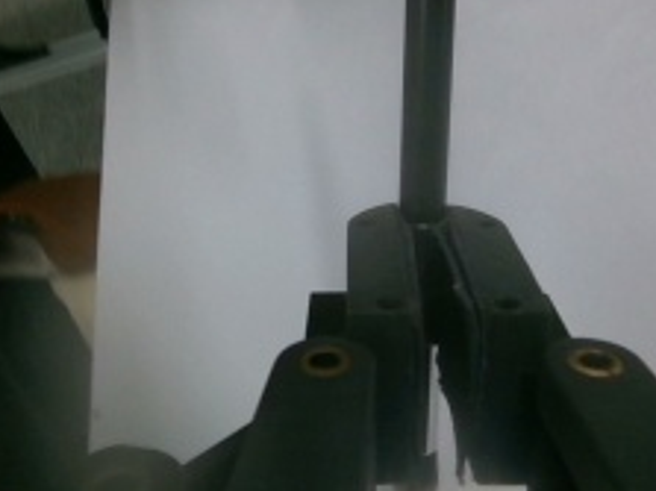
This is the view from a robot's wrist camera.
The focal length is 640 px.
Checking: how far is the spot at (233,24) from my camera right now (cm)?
29.0 cm
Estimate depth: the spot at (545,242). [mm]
206 mm
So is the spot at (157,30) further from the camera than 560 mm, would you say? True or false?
False
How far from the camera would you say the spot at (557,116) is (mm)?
228 mm
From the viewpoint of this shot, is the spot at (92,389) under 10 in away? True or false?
True
